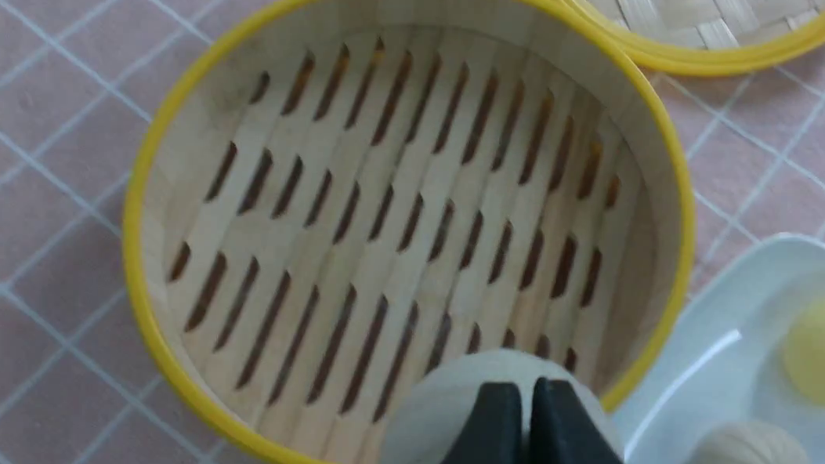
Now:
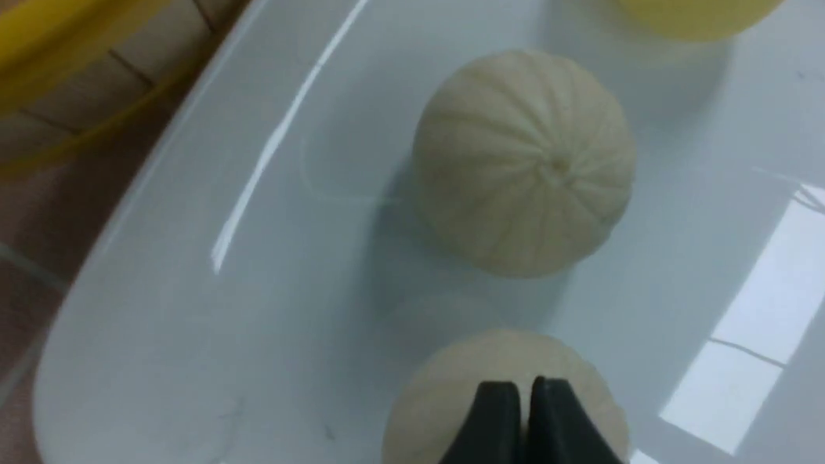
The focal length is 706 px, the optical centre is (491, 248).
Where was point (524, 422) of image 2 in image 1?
on the gripper
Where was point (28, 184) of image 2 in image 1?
out of view
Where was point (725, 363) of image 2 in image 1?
out of view
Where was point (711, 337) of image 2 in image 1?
out of view
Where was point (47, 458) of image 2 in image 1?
out of view
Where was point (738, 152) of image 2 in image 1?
out of view
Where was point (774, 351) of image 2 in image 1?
out of view
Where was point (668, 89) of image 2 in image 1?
out of view
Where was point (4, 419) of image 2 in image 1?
out of view
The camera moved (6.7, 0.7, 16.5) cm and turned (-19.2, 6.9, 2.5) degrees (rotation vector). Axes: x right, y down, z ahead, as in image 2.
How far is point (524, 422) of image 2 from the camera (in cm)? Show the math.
Match in image 1: it moves with the camera, so can't triangulate
Depth by eye ≈ 10.5 cm
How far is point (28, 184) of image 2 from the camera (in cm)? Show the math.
Match in image 1: out of view, so can't triangulate
Depth by eye ≈ 15.8 cm
